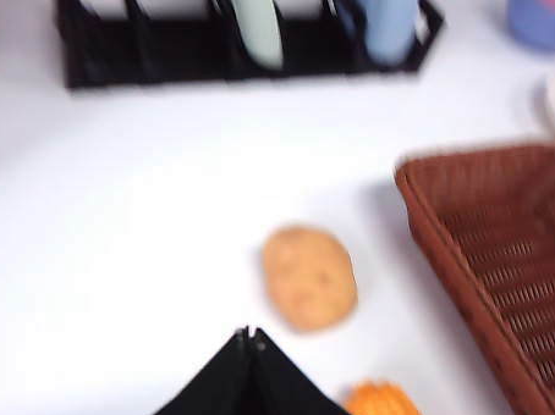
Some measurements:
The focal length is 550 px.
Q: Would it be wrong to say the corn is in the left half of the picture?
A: Yes.
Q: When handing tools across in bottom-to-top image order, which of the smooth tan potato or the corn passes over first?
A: The corn.
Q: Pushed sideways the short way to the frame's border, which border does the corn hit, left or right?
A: Right.
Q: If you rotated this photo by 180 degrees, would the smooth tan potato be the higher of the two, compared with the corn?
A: No.
